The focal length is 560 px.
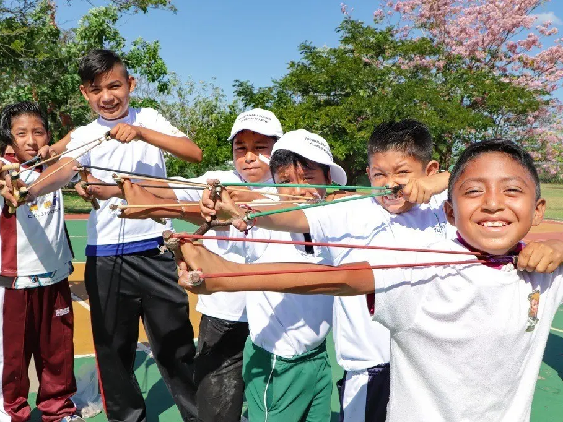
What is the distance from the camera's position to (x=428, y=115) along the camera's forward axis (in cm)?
1497

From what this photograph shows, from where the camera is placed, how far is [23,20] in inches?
516

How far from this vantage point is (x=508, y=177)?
62.8 inches

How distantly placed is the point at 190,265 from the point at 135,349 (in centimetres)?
213

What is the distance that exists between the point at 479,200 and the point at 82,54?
1399cm

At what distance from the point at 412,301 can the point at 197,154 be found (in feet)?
5.49

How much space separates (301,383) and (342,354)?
0.21 metres

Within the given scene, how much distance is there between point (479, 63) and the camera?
18.2 metres

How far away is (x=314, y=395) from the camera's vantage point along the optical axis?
240 cm

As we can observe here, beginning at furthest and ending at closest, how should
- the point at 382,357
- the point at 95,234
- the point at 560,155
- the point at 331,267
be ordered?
the point at 560,155 → the point at 95,234 → the point at 382,357 → the point at 331,267

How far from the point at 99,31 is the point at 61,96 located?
1953 mm

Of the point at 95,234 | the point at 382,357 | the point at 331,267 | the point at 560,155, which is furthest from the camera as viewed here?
the point at 560,155

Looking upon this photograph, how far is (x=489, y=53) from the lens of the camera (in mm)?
18157

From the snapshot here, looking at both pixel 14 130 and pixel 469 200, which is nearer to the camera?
pixel 469 200

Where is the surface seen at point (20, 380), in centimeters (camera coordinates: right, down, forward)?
(-153, 99, 325)

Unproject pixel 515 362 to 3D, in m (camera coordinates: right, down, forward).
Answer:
(0.67, 0.44, 1.62)

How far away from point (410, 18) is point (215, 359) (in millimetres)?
18169

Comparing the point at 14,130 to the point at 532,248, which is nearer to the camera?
the point at 532,248

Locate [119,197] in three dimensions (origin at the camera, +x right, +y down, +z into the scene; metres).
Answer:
(-0.70, -0.06, 2.43)

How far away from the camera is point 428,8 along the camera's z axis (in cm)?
1851

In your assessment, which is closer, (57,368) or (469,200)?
(469,200)

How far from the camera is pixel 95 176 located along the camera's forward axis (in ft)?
10.1

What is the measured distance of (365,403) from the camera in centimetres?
223
